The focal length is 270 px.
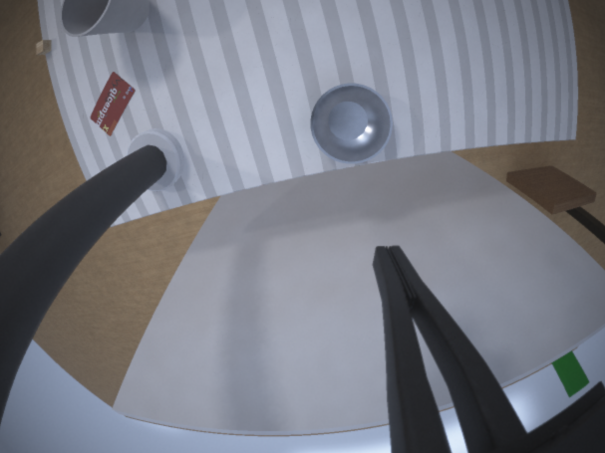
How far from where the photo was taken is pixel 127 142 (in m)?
0.320

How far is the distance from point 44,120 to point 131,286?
1242 millimetres

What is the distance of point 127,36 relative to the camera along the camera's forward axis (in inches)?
9.44

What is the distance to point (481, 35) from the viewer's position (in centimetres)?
24.0

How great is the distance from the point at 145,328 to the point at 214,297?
1.829 metres

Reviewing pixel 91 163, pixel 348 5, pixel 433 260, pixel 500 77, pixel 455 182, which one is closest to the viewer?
pixel 348 5

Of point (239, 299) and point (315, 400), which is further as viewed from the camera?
point (239, 299)

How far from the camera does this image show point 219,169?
348 millimetres

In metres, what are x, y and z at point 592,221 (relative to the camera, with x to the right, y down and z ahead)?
(1.715, -0.041, 0.891)

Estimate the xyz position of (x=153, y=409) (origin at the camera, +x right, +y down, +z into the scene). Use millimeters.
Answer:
(-223, 276, 288)

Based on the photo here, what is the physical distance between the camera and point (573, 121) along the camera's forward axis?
28.1 centimetres

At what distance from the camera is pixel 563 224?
4.260 feet

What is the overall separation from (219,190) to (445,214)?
49.2 centimetres

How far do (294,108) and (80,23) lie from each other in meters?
0.304

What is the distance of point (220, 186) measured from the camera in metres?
0.361

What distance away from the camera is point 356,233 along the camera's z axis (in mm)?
579

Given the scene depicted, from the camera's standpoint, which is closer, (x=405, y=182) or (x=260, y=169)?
(x=260, y=169)
